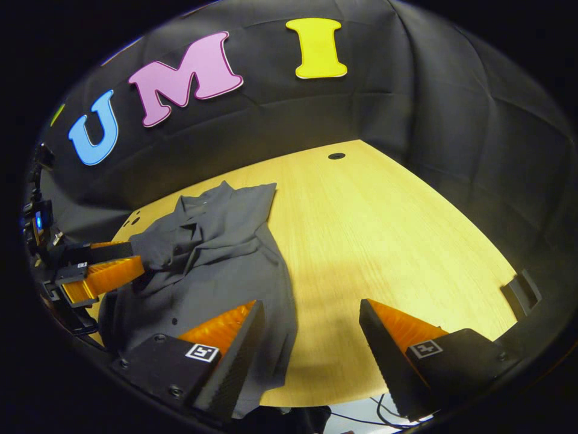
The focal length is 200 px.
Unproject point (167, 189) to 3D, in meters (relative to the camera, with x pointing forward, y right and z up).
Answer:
(0.698, -0.518, 0.134)

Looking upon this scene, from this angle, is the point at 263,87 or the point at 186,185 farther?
the point at 186,185

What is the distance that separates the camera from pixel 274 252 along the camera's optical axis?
0.912 ft

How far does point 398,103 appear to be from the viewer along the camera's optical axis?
19.19 inches

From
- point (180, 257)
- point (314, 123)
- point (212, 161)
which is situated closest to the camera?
point (180, 257)

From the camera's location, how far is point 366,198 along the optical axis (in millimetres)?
354

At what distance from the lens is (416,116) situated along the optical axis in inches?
18.86

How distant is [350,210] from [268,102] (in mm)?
460

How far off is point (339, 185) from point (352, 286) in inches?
10.82

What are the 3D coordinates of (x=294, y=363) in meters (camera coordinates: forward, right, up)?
(0.150, 0.001, -0.177)

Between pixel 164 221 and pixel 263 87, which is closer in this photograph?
pixel 263 87

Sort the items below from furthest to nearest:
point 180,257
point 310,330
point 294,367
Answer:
point 180,257 > point 310,330 > point 294,367

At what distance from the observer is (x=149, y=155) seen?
548mm

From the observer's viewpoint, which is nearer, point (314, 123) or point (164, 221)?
point (164, 221)

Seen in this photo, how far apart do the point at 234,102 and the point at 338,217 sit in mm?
499

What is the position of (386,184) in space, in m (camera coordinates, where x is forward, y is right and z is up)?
(0.372, 0.207, 0.080)

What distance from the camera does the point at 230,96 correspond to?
46.1cm

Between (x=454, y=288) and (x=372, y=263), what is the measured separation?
0.121 metres

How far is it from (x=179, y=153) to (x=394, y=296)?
2.479ft

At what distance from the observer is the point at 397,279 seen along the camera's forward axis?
0.199 meters

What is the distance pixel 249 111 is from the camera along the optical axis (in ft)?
1.702

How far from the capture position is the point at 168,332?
0.208 meters

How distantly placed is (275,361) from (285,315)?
6.8 centimetres
